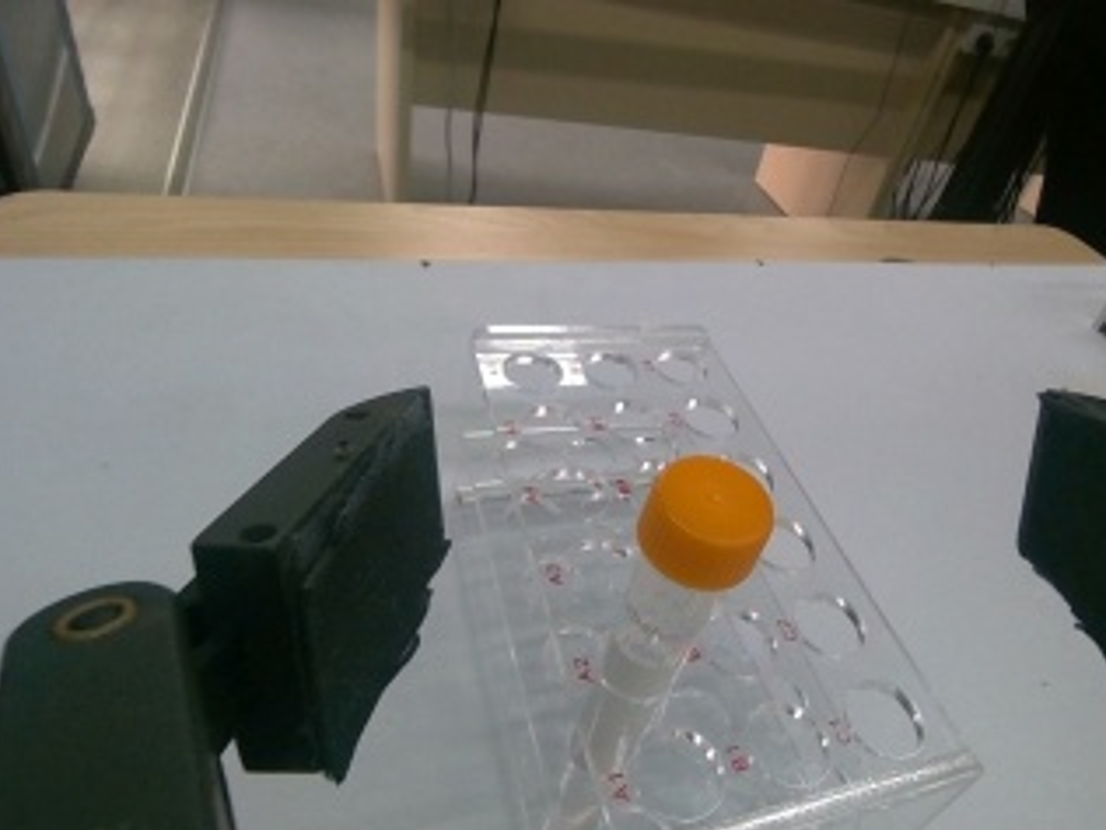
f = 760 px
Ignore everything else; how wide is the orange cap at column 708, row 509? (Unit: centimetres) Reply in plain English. A grasp on the orange cap at column 708, row 509 requires a jaw opening of about 2.0 centimetres.
